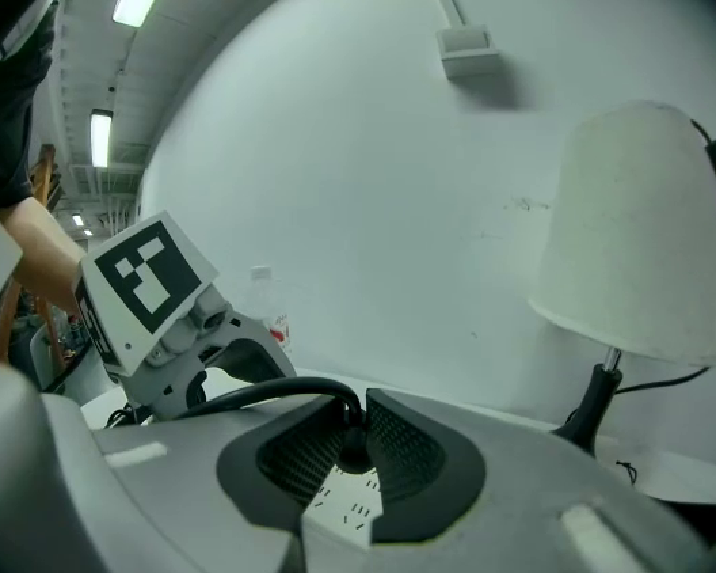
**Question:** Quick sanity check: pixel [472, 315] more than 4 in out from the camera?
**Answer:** yes

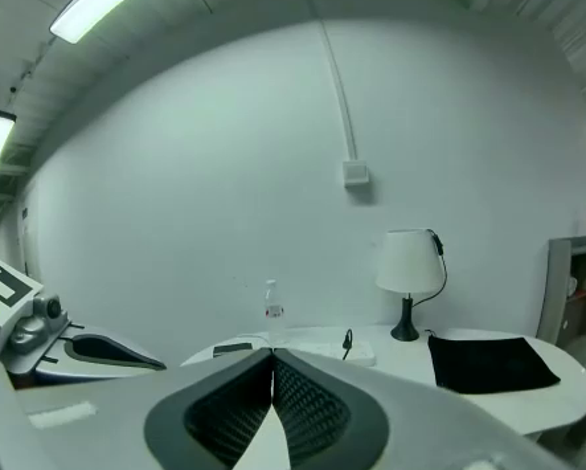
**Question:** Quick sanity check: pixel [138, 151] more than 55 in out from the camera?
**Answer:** no

